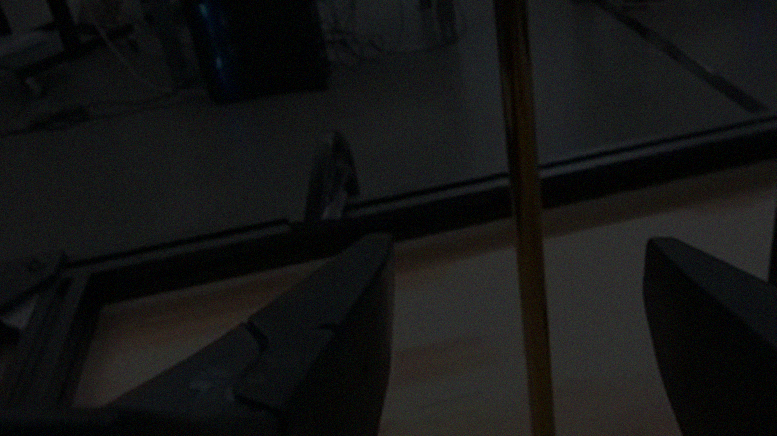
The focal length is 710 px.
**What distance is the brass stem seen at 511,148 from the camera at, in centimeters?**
14.3 cm

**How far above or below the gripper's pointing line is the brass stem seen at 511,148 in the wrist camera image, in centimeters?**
up: 0.7 cm

